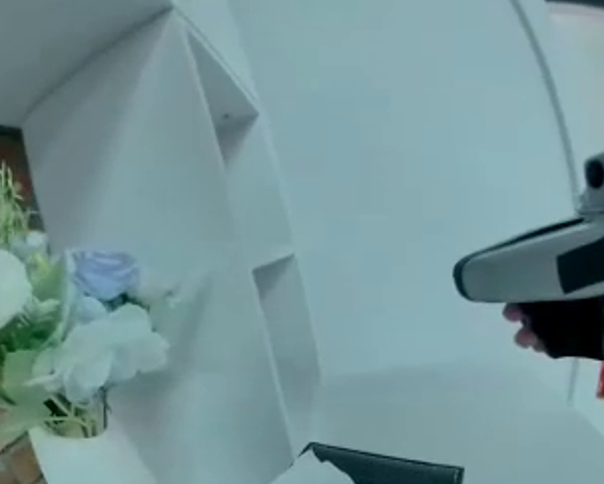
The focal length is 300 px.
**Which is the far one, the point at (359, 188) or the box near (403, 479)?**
the point at (359, 188)

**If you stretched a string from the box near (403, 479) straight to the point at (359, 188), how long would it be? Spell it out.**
forty-four centimetres

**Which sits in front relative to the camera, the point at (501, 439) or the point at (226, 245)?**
the point at (226, 245)

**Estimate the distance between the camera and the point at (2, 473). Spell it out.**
sixteen centimetres

